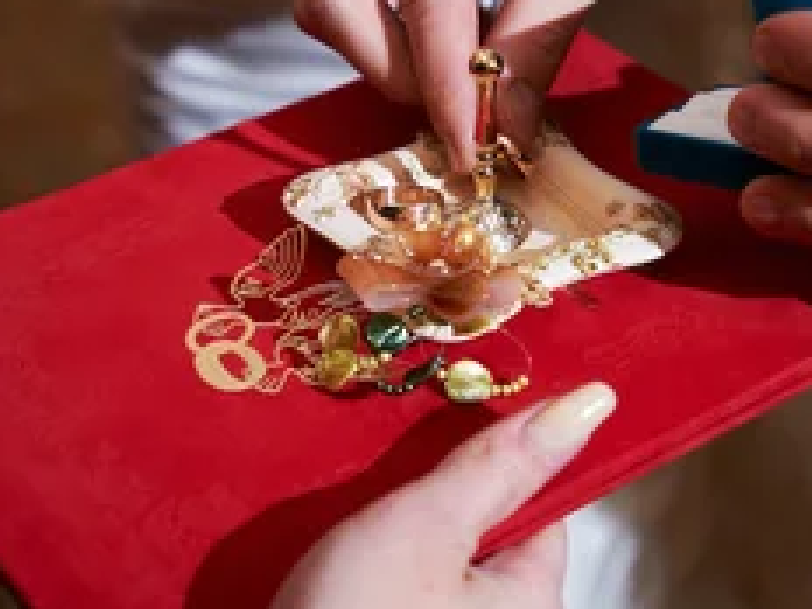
The direct distance between point column 218, row 561 and the gold tray at column 547, row 197 works out to 15 cm.
The real-world distance between point column 218, row 215 and point column 57, row 554 is approximately 13 cm.
The depth of the gold tray is 59 cm.
Point column 218, row 215 appears at a camera distance of 59 cm.
By my estimate, point column 218, row 561 is 49 cm from the camera.
The camera sees point column 57, row 554 at a depth of 49 cm.
Point column 190, row 414 sits 53 cm from the camera.
